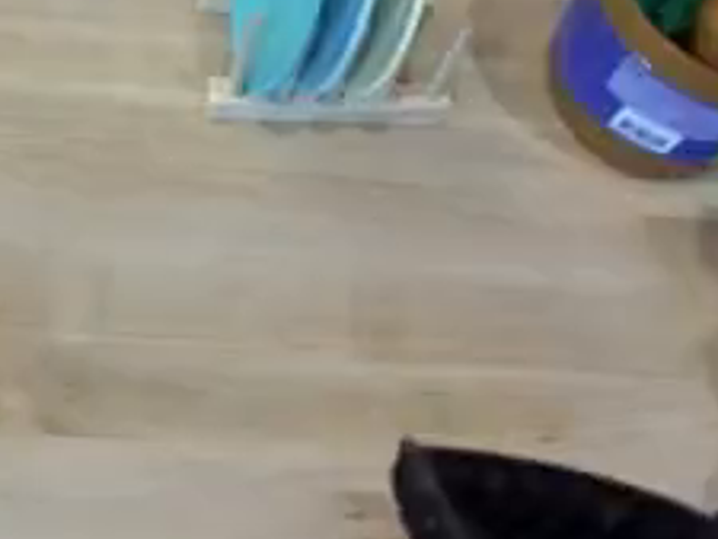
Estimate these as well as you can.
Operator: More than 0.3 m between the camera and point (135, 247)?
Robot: yes
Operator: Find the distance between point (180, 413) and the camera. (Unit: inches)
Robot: 20.9
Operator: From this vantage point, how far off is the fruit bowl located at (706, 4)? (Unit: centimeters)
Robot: 55.6
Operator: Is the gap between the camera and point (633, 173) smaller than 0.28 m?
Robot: no
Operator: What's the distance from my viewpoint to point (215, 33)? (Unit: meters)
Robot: 0.626
